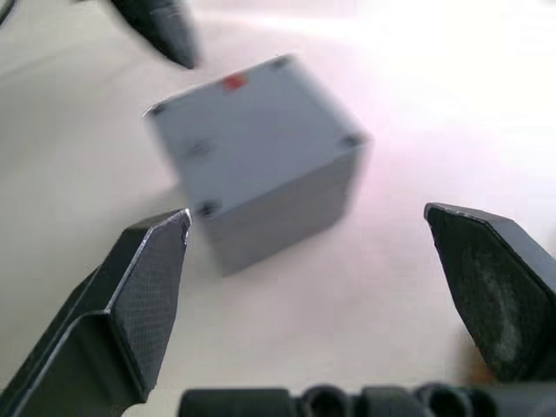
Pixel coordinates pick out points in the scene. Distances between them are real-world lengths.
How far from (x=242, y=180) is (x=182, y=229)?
0.124ft

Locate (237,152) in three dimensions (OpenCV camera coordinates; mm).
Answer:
(-17, -21, 139)

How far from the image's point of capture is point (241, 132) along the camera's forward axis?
14.5cm

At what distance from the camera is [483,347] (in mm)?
74

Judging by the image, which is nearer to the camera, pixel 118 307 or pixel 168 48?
pixel 118 307

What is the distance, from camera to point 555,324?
57 millimetres

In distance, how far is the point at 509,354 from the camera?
0.216ft

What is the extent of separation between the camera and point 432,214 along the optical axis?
102 mm

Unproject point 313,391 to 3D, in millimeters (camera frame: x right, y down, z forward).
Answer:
(6, 31, 56)

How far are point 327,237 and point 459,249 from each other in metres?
0.095

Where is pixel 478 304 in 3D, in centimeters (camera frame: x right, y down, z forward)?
(4.5, 2.3, 7.6)

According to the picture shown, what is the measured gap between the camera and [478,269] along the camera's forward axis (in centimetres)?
7.6

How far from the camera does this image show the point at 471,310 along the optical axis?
79 mm

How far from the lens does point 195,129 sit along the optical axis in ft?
0.485

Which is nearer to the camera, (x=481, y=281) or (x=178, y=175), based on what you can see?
(x=481, y=281)

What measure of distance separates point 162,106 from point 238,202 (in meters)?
0.066

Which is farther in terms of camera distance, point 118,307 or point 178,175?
point 178,175

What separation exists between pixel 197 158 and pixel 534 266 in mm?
116

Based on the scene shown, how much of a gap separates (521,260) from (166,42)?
0.192 m

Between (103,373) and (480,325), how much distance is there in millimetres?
78

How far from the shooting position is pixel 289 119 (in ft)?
0.478

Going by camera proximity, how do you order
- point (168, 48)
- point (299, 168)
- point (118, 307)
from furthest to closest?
point (168, 48) > point (299, 168) > point (118, 307)

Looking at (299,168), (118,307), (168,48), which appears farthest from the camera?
(168,48)
